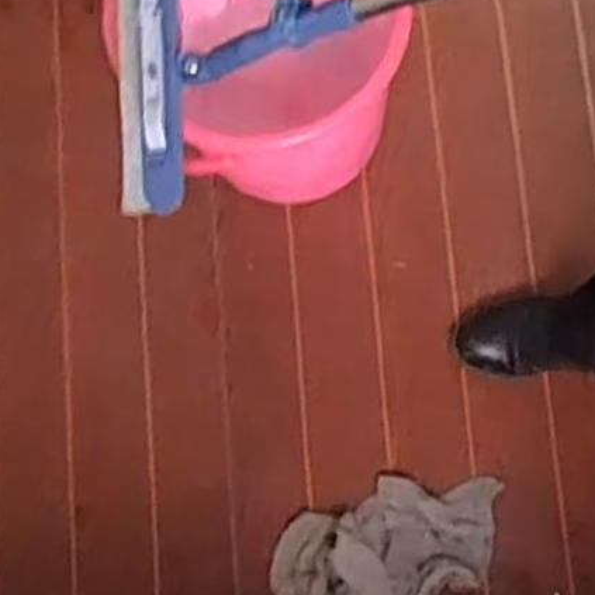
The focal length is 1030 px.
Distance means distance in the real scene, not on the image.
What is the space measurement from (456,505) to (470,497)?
20mm

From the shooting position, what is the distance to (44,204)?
1422mm

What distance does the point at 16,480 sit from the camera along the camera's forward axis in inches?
54.12

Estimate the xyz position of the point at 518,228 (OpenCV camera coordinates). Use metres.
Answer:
(0.288, -0.090, 1.330)

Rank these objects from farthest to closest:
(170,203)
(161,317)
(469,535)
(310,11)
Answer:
(161,317), (469,535), (170,203), (310,11)

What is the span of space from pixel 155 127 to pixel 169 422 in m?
0.565

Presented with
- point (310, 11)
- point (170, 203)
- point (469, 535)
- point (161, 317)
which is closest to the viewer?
point (310, 11)

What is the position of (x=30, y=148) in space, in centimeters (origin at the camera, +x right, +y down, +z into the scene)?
(-35.2, -19.7, 141.2)

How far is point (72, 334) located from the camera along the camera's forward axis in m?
1.432

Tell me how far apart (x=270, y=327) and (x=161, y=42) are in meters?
0.557

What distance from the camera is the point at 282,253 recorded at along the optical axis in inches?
53.39

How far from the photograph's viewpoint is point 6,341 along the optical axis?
1.399 meters

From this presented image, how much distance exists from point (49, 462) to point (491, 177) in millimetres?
692

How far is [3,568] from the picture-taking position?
134.4 centimetres

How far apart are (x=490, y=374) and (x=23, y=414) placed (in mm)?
616

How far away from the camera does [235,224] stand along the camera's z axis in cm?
134.4

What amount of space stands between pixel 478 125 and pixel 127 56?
533mm

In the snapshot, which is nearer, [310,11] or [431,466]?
[310,11]

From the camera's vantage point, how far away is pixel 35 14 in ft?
5.093

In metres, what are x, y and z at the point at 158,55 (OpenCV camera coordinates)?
(-0.116, -0.204, 0.895)

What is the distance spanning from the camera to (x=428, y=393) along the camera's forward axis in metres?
1.283

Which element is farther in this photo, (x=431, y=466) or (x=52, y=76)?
(x=52, y=76)
